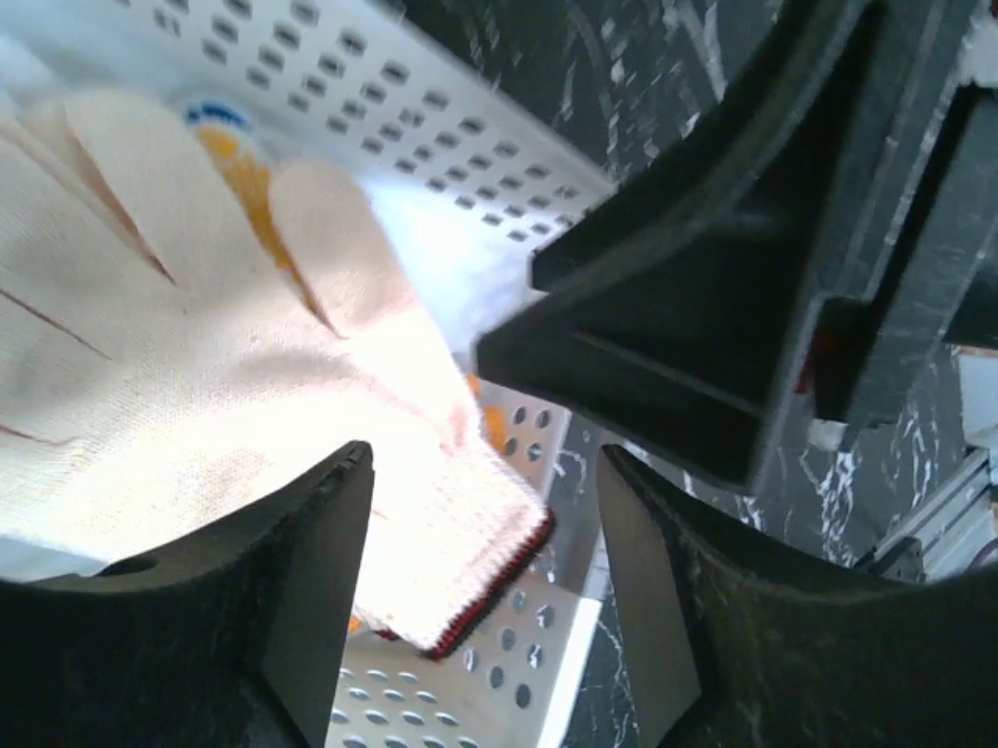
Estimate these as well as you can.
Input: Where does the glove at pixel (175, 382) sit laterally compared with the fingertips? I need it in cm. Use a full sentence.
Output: Measured sideways from the fingers, the position of the glove at pixel (175, 382) is 9.0 centimeters to the left.
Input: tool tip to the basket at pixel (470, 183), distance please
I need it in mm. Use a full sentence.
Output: The separation between the fingertips and the basket at pixel (470, 183) measures 131 millimeters.
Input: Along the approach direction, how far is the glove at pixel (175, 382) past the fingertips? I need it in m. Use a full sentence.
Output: Moving straight along its axis, the tool tip reaches the level of the glove at pixel (175, 382) after 0.031 meters.
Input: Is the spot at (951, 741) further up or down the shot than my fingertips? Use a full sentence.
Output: In the shot, the spot at (951, 741) appears further down.
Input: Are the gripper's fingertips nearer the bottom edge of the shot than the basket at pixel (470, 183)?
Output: Yes.
